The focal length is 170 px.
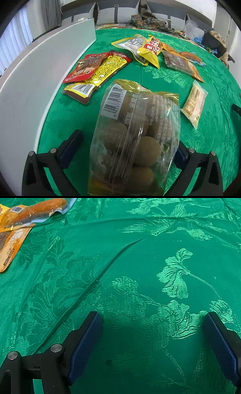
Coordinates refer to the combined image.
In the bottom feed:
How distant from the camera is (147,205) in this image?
7.66 inches

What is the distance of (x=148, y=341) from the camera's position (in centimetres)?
11.2

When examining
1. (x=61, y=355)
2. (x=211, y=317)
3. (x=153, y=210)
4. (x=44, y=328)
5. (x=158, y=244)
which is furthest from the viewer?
(x=153, y=210)

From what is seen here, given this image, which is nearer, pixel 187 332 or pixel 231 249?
pixel 187 332

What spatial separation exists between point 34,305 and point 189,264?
14.9 centimetres

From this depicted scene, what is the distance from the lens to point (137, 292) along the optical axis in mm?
132

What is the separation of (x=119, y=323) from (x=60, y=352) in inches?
2.15

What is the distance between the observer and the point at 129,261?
0.149 m

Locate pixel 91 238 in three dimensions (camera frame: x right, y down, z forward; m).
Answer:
(-0.034, -0.063, 0.175)

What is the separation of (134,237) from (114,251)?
0.088ft

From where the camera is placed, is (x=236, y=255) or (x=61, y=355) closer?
(x=61, y=355)

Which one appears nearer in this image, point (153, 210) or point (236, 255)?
point (236, 255)

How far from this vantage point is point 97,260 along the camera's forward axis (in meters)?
0.156

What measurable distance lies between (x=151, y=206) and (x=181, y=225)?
0.056 m

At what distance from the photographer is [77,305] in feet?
0.445

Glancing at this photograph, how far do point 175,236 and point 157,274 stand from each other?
5.4cm

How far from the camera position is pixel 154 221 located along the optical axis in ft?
0.573

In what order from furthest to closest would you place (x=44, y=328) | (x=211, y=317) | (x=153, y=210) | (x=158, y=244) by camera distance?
(x=153, y=210)
(x=158, y=244)
(x=44, y=328)
(x=211, y=317)

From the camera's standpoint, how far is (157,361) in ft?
0.341

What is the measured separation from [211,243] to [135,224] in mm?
89

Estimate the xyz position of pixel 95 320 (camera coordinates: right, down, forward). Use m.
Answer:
(-0.017, 0.016, 0.110)

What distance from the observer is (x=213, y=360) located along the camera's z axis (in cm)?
9.5

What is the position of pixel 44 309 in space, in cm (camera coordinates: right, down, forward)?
(-7.0, 1.4, 13.9)
